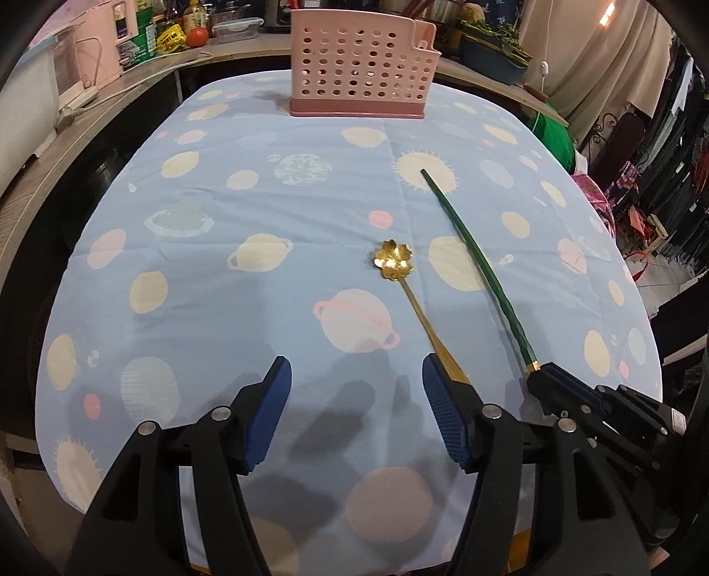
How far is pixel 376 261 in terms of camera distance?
182 millimetres

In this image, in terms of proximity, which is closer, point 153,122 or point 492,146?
point 492,146

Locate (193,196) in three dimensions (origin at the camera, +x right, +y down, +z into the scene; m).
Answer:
(-0.144, -0.081, 0.202)

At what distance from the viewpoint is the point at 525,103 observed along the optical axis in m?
0.524

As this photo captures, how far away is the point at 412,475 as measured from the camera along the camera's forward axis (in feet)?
0.398

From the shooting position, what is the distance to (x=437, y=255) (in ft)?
0.650

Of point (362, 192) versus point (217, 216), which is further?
point (362, 192)

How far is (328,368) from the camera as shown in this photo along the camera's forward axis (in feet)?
0.485

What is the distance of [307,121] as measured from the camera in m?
0.282

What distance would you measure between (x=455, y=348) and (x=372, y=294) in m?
0.064

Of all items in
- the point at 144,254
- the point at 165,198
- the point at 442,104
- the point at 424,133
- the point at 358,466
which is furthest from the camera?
the point at 442,104

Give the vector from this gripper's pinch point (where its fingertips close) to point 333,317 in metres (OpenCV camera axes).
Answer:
(-0.013, -0.016, 0.033)

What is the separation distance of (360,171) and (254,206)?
0.102 metres

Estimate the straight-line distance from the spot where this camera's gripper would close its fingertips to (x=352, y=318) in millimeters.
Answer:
38

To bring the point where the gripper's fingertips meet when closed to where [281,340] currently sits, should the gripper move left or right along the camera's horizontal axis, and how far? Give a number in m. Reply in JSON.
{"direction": "left", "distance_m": 0.043}

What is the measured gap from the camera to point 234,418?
2.89 inches

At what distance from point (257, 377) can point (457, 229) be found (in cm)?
18.8

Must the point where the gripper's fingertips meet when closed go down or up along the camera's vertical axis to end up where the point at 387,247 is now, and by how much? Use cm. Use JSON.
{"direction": "up", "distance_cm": 6.2}

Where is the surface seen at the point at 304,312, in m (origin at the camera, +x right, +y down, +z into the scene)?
(-0.031, 0.015, 0.163)

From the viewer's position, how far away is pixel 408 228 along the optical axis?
0.208 metres

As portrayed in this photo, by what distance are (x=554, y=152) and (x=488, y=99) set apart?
15.20 inches

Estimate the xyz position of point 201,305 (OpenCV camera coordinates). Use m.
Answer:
(-0.099, 0.012, 0.155)

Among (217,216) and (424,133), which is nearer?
(217,216)

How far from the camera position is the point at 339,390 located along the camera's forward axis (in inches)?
5.61

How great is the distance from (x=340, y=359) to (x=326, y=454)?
55 mm

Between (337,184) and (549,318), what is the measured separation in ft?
0.701

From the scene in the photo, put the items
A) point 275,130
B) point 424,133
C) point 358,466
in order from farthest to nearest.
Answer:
1. point 424,133
2. point 275,130
3. point 358,466
